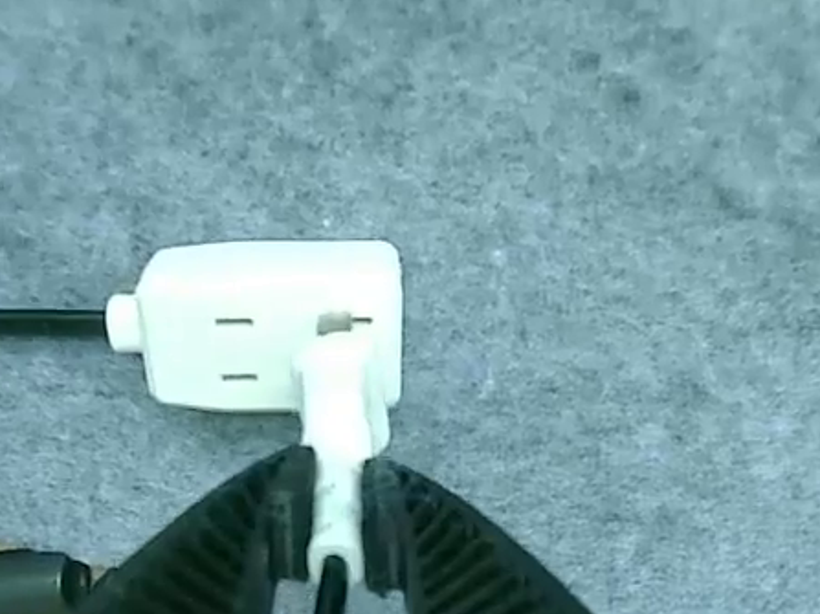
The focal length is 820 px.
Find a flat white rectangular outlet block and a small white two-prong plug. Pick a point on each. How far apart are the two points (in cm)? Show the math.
Flat white rectangular outlet block: at (261, 325), depth ≈ 15.2 cm
Small white two-prong plug: at (340, 409), depth ≈ 13.8 cm
Gap in the image plane ≈ 2.1 cm
Depth gap = 15.2 − 13.8 = 1.4 cm
Total distance = √(gap in the image plane² + depth gap²) = √(2.1² + 1.4²) = 2.5 cm
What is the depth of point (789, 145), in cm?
15.7
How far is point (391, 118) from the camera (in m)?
0.152
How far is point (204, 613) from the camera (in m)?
0.094
